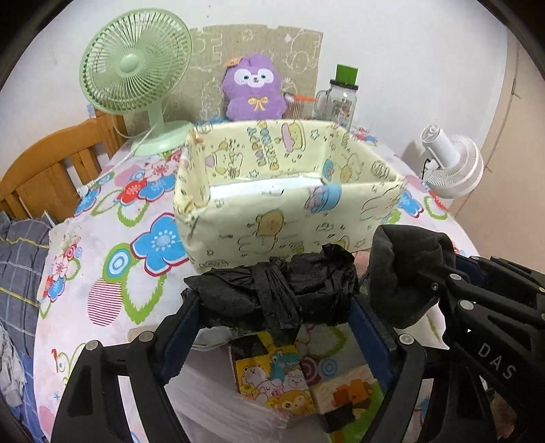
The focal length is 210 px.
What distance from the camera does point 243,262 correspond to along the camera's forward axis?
16.8 centimetres

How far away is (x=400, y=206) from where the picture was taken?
0.297 metres

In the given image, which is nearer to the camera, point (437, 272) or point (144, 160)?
point (437, 272)

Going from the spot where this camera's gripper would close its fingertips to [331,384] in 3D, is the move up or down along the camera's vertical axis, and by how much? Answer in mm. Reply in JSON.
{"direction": "down", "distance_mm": 72}

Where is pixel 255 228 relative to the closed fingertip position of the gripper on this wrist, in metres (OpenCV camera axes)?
(-0.012, -0.041, 0.008)

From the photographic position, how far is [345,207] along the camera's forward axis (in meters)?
0.153

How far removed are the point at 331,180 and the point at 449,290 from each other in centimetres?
22.9

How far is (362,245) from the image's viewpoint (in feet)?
0.697

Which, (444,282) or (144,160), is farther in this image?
(144,160)

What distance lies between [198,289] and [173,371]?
0.173 feet

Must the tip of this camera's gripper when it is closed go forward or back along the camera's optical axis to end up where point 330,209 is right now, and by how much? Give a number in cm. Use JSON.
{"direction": "forward", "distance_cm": 2.0}

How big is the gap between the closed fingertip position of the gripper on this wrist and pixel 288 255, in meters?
0.057

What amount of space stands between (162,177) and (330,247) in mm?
314

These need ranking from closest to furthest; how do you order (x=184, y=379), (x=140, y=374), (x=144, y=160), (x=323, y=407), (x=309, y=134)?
(x=140, y=374) < (x=323, y=407) < (x=184, y=379) < (x=309, y=134) < (x=144, y=160)

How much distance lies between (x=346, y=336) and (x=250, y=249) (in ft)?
0.386

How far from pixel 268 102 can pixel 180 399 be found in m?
0.518

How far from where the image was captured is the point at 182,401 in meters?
0.121

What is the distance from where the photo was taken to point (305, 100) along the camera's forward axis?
1.394 feet

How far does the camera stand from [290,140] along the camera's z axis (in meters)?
0.253

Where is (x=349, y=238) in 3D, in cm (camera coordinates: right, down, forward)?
(7.1, 0.0, 19.1)

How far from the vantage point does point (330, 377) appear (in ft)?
0.474

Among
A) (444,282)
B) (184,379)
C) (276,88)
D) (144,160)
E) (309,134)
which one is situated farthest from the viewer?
(276,88)

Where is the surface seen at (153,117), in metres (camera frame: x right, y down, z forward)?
(-0.272, -0.271, 0.354)

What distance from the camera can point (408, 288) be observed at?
0.108 metres

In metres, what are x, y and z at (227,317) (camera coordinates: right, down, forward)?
(-0.025, 0.042, 0.105)

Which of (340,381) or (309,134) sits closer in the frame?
(340,381)

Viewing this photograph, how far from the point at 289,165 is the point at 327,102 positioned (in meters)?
0.295
